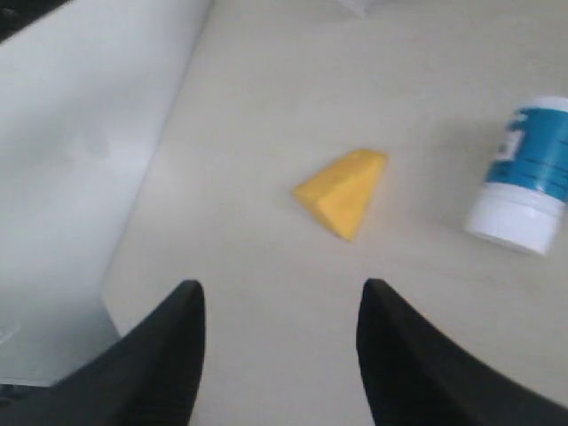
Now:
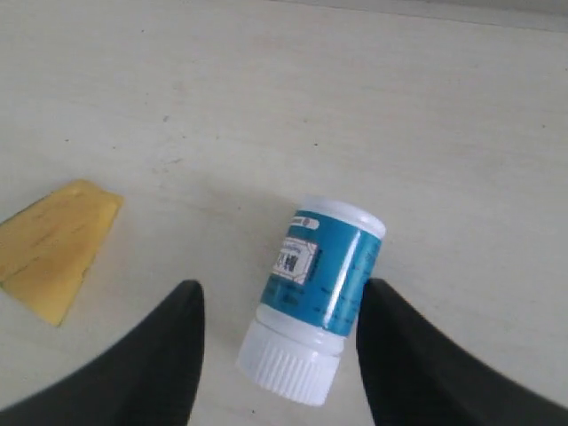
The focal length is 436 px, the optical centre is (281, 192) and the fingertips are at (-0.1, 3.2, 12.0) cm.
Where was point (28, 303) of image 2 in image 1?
[331, 228]
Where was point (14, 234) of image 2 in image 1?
[319, 182]
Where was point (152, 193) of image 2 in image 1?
[406, 145]
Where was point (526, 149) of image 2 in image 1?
out of view
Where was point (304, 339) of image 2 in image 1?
[523, 200]
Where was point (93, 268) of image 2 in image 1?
[372, 204]
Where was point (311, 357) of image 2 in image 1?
[529, 213]
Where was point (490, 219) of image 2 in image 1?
out of view
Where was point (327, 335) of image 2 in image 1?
[542, 197]
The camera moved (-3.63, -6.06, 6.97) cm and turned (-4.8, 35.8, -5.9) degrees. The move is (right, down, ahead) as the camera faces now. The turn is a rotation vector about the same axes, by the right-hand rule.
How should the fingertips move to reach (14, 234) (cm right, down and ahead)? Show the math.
In image 1: (319, 182)
Lens distortion: small
With the camera's turn undone = (319, 182) rotated by (4.8, -35.8, 5.9) degrees = (24, 128)
Disparity in y = 128 − 234 = -106 px
Pixels from centre = 128 − 192 = -64 px
Depth = (focal length × move down − pixels from centre × move ahead) / disparity = (436 × (-6.06) − (-64) × 6.97) / (-106) = (-2642.16 − (-446.08)) / (-106) = -2196.08 / (-106) = 20.7 cm
Right of the camera ≈ -12.5 cm
Down from the camera ≈ 2.0 cm
From the fingertips = (right, down, depth) − fingertips = (-12.5, 2.0, 20.7) − (-0.1, 3.2, 12.0) = (-12.4, -1.2, 8.7) cm
Between the fingers? no
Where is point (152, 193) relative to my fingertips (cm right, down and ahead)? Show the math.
In image 1: (406, 145)
Lens distortion: small
With the camera's turn undone = (406, 145) rotated by (4.8, -35.8, 5.9) degrees = (131, 104)
Disparity in y = 104 − 193 = -89 px
Pixels from centre = 104 − 192 = -88 px
Depth = (focal length × move down − pixels from centre × move ahead) / disparity = (436 × (-6.06) − (-88) × 6.97) / (-89) = (-2642.16 − (-613.36)) / (-89) = -2028.8 / (-89) = 22.8 cm
Right of the camera = (x − centre x) × depth / focal length = (152 − 281) × 22.8 / 436 = -6.7 cm
Down from the camera = (y − centre y) × depth / focal length = (193 − 192) × 22.8 / 436 = 0.1 cm
From the fingertips = (right, down, depth) − fingertips = (-6.7, 0.1, 22.8) − (-0.1, 3.2, 12.0) = (-6.6, -3.1, 10.8) cm
Between the fingers? no
